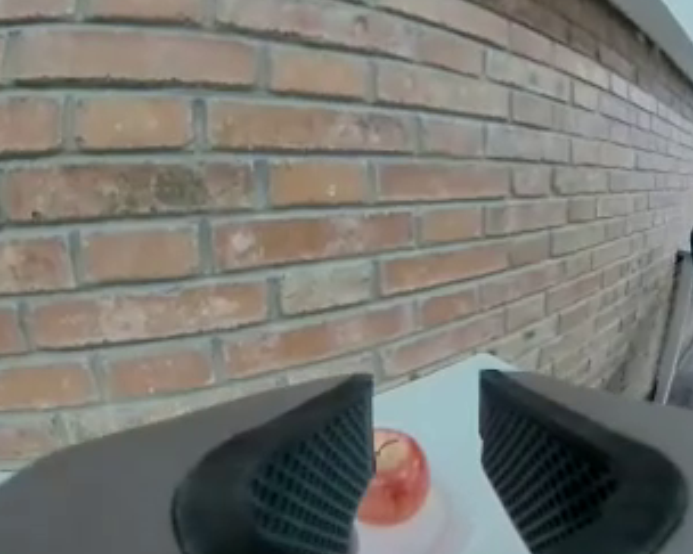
How far is the apple at (397, 477) from me, looking through this camera (cm)?
25.4 centimeters

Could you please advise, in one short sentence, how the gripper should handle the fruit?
Close the fingers gently around its sides, so that it is held without bruising.

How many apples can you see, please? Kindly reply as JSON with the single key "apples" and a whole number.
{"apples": 1}

what depth is pixel (374, 361) at
(Unit: cm)
44.0 centimeters

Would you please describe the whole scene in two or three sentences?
Two dark, ridged gripper fingers reach in from the bottom of the view, with a red apple between them near a white surface. Behind them, a wall of reddish-brown bricks with grey mortar fills most of the view and recedes to the right.

